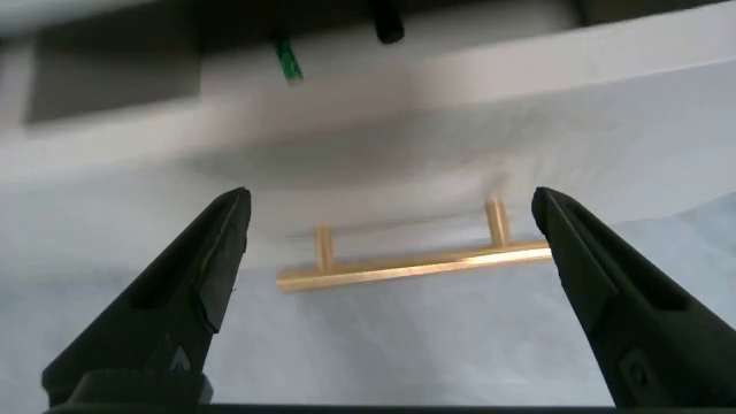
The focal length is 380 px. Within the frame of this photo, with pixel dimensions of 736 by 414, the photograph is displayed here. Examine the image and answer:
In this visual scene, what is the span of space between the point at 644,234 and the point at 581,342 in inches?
8.10

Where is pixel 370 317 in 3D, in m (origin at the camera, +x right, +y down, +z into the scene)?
(0.008, 0.194, 0.653)

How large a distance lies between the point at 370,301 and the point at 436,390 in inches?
7.21

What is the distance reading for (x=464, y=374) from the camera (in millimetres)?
625

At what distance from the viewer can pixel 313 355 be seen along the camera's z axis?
26.66 inches

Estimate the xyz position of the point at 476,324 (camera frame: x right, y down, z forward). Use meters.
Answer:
(0.186, 0.199, 0.629)

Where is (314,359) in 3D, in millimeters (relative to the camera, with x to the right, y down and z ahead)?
(-94, 277, 676)

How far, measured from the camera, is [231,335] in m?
0.693

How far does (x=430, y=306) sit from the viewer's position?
643 mm

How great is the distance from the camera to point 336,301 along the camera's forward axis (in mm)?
660

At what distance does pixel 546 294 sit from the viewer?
2.013 feet

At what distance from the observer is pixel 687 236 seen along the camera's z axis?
0.601 meters

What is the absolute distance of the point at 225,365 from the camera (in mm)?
683

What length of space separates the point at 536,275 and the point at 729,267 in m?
0.300

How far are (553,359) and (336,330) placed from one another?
0.365 meters

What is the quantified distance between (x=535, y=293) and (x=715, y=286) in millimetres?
274

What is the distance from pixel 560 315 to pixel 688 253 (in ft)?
0.741

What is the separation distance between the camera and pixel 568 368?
602 mm
